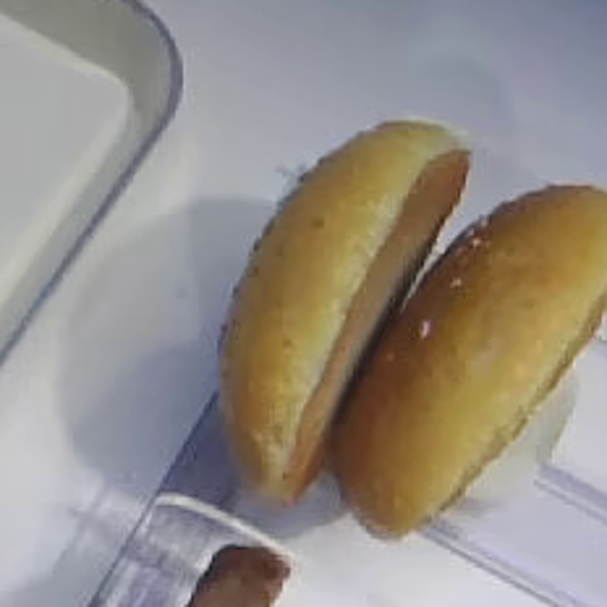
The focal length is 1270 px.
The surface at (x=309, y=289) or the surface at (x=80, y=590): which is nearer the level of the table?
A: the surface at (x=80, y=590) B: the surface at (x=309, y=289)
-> A
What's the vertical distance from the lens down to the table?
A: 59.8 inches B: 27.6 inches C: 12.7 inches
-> C
